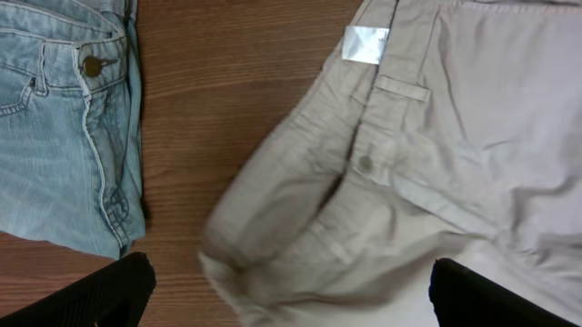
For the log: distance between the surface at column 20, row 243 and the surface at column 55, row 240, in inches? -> Around 3.1 inches, point to point.
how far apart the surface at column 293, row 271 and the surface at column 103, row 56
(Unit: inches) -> Looks like 11.2 inches.
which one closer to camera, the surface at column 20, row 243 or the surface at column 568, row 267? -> It's the surface at column 568, row 267.
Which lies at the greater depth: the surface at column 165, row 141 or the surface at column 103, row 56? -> My answer is the surface at column 165, row 141.
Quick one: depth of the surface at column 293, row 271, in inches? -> Its depth is about 13.1 inches.
